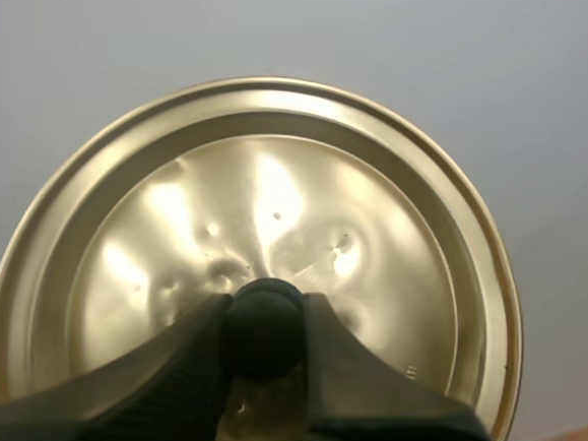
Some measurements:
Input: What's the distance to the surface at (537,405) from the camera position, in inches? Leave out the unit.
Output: 20.4
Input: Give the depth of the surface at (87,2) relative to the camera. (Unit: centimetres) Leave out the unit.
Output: 26.4
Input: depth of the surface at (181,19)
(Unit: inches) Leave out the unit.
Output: 10.9
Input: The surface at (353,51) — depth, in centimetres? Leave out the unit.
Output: 30.4
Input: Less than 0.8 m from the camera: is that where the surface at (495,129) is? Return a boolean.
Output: true
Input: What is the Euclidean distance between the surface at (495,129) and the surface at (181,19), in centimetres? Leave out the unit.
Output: 28.1
